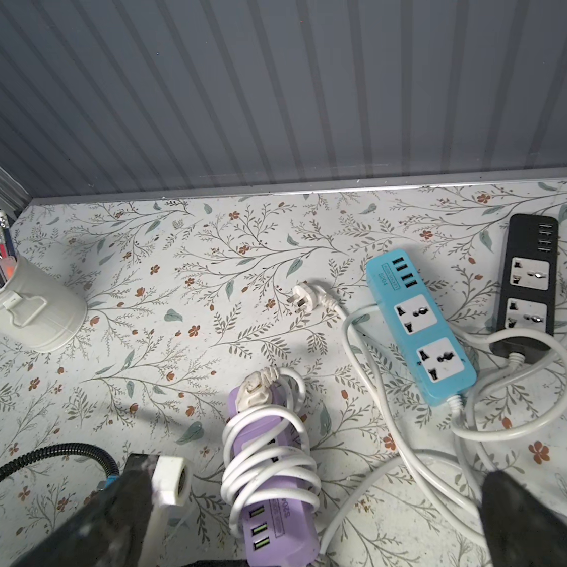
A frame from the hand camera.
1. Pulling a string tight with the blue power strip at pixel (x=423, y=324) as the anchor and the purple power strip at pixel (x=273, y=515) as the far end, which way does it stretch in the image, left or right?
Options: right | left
left
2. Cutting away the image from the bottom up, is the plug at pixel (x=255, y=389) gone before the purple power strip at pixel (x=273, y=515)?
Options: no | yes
no
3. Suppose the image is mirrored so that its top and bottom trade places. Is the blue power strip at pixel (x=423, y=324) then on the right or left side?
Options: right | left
right
